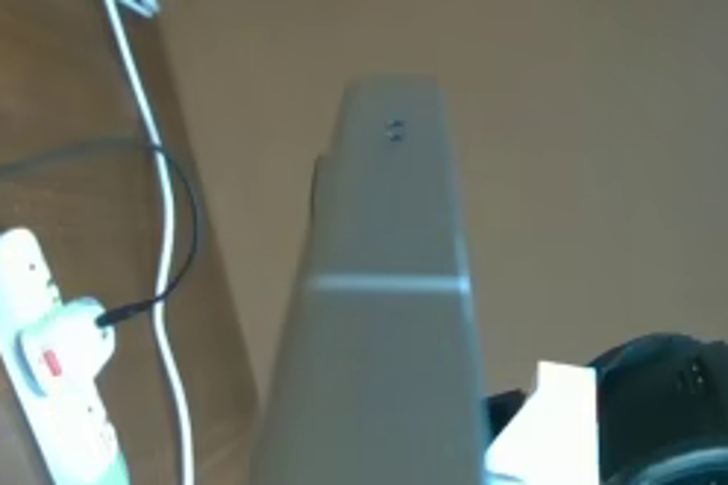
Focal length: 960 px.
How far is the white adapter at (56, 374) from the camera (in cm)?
60.7
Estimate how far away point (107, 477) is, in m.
0.65
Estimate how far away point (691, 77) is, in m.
0.95
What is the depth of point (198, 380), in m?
0.88
